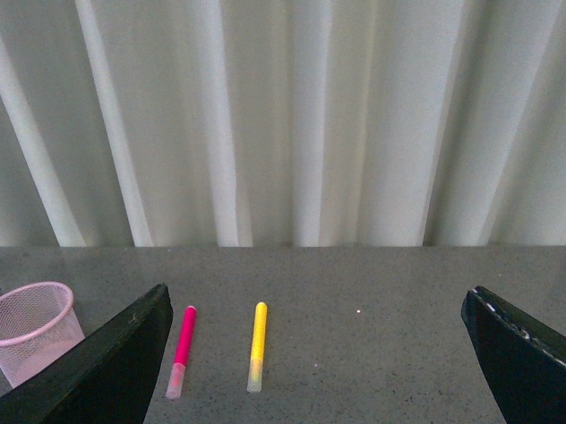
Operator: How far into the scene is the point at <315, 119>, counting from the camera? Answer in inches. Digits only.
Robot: 21.7
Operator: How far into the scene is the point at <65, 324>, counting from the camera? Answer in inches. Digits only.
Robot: 14.8
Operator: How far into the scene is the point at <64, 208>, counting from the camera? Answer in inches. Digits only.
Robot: 24.1
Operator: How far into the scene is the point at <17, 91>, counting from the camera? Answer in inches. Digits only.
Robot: 19.7
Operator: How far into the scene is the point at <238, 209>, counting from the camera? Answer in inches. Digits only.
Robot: 24.4
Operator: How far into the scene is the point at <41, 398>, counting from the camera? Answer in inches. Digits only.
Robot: 2.4
